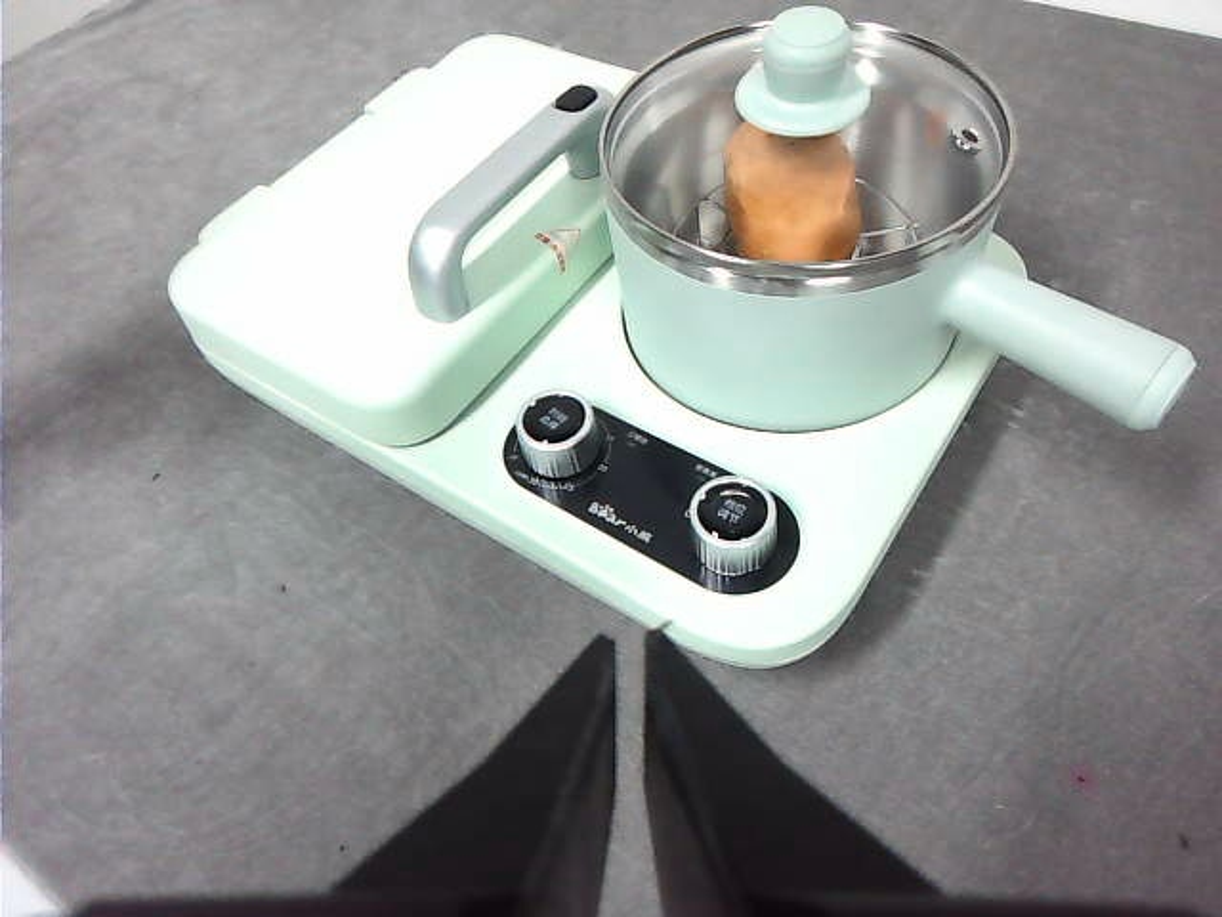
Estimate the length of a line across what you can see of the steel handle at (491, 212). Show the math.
Actual span ≈ 13.4 cm
Endpoints: (413, 294), (610, 91)
Span in the image = √((610 - 413)² + (294 - 91)²) = 283 px
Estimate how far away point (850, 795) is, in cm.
33.2
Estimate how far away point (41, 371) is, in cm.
51.5
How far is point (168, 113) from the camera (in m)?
0.67
